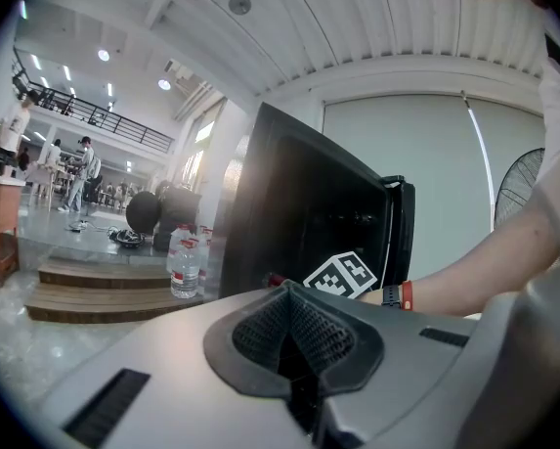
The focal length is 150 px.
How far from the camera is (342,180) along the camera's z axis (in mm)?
304

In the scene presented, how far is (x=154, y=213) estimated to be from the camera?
1.689m

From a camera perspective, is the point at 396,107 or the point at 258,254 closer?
the point at 258,254

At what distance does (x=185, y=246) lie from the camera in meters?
1.294

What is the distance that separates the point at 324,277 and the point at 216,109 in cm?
621.0

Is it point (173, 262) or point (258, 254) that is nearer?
point (258, 254)

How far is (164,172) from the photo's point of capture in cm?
528.7

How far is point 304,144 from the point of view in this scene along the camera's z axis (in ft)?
0.691

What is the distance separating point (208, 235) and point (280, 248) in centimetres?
147.2

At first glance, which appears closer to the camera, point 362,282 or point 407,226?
point 362,282

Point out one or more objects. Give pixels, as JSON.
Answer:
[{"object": "fridge door", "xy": [298, 211]}]

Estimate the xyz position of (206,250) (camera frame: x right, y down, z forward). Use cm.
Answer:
(-79.2, 29.0, 151.4)

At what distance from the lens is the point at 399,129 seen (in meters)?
1.151

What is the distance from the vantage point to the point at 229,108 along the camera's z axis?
281.1 cm

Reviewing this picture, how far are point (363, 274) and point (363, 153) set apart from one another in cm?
167.8

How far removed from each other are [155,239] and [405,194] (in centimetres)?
267.8

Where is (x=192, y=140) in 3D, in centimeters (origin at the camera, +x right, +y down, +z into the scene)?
(-349.8, -324.7, 484.7)

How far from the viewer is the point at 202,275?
1418 millimetres
